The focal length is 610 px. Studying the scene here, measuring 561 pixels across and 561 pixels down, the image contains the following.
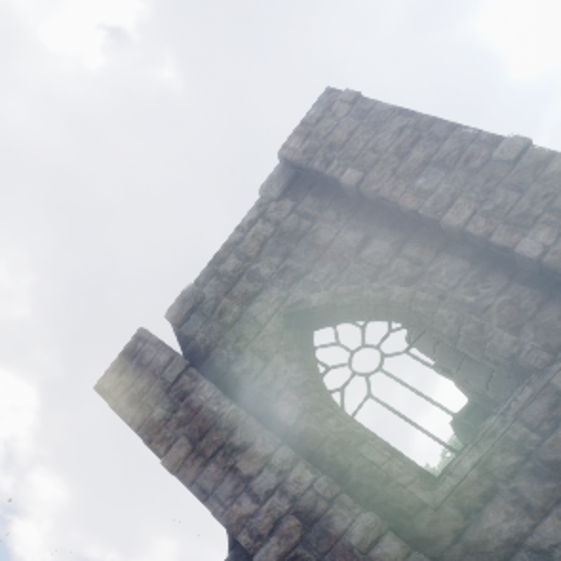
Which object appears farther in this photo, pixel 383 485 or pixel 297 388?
pixel 297 388

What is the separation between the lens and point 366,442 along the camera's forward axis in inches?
297

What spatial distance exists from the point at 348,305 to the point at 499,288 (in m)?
1.86

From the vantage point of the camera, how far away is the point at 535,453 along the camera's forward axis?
22.1 ft

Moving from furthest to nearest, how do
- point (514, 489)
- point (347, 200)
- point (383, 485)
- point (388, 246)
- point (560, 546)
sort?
point (347, 200) > point (388, 246) > point (383, 485) > point (514, 489) > point (560, 546)

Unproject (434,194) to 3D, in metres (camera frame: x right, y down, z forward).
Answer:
(1.89, -1.00, 8.57)

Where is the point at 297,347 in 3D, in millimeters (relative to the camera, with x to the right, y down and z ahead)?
(215, 967, 8663)

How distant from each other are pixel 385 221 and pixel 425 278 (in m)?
1.13

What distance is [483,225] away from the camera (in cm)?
805

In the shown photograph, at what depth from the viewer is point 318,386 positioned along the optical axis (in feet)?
27.5

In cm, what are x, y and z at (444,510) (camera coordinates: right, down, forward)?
(178, 255, 674)

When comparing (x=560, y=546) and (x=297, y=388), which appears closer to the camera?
(x=560, y=546)

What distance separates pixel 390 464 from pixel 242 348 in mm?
2761

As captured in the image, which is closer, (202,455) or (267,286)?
(202,455)

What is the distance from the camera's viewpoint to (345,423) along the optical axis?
25.7ft

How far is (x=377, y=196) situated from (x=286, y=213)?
59.7 inches

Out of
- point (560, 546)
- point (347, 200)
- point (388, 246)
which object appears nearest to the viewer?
point (560, 546)

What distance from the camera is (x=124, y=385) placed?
9.12 metres

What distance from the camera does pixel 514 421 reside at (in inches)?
275

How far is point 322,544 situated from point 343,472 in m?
0.99

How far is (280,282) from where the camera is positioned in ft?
30.4

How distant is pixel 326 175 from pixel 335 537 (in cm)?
520

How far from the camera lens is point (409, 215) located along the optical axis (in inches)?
347
